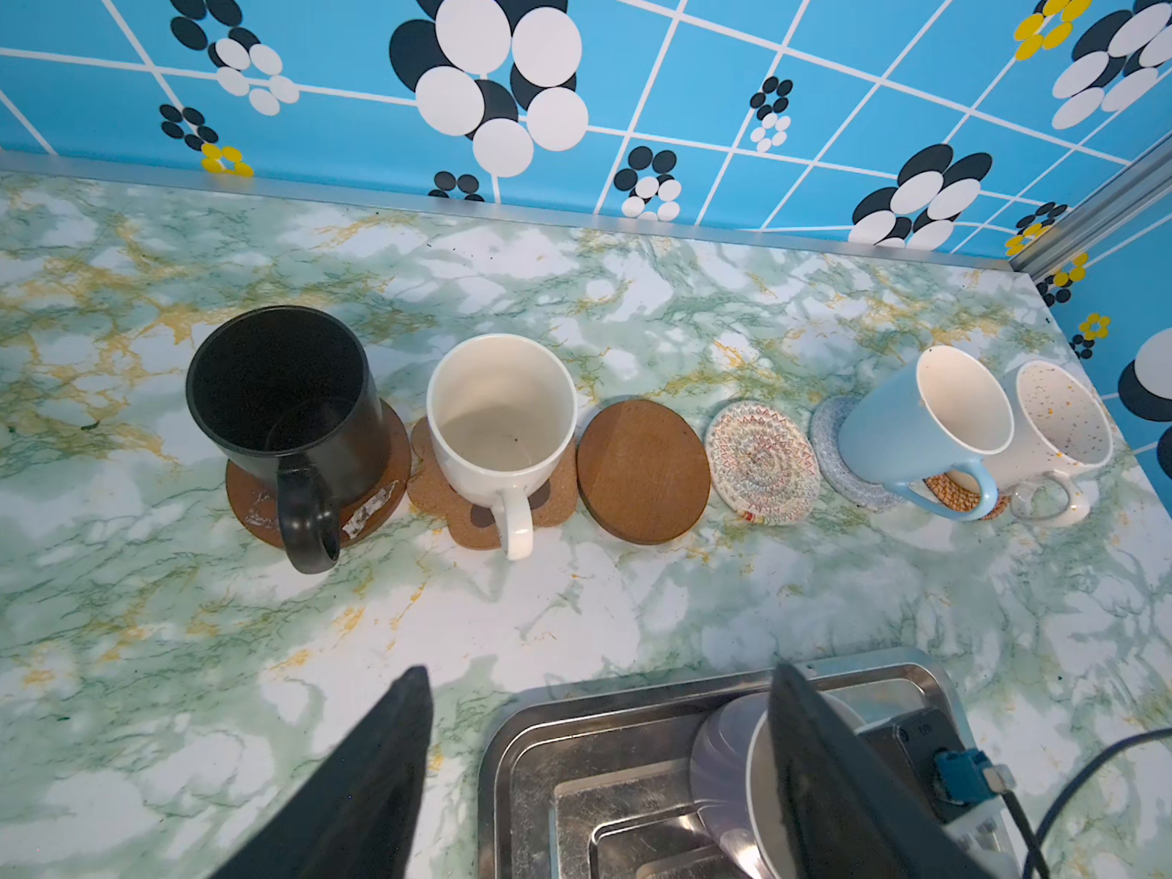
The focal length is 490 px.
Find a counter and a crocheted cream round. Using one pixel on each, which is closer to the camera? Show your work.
Counter: at (92, 609), depth ~ 27.7 cm
Crocheted cream round: at (762, 464), depth ~ 41.9 cm
Depths: 27.7 < 41.9
Answer: counter
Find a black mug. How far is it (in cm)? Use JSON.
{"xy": [279, 396], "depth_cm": 30.8}
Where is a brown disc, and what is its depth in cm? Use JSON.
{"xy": [642, 471], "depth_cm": 38.6}
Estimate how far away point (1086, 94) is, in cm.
49.4
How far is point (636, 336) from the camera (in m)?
0.452
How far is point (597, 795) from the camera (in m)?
0.298
